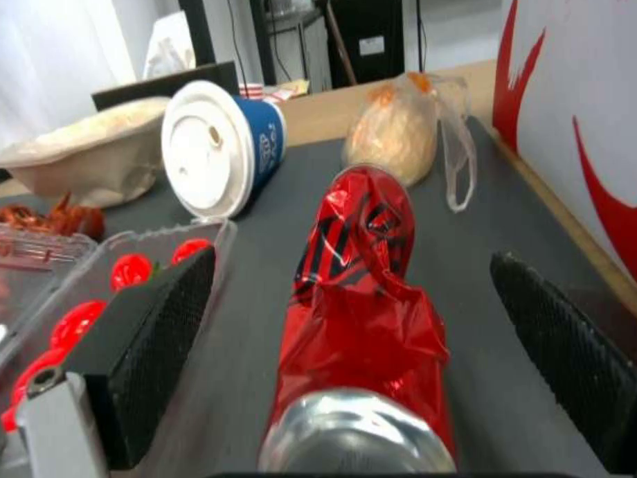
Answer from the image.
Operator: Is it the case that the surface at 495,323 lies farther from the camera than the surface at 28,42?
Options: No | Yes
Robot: No
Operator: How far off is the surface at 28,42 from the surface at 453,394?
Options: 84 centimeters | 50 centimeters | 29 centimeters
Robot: 84 centimeters
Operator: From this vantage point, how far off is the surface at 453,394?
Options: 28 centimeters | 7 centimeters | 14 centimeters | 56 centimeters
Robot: 14 centimeters
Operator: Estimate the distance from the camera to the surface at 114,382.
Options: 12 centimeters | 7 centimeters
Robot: 7 centimeters
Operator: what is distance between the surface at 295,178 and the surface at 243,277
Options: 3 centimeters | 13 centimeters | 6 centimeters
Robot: 13 centimeters
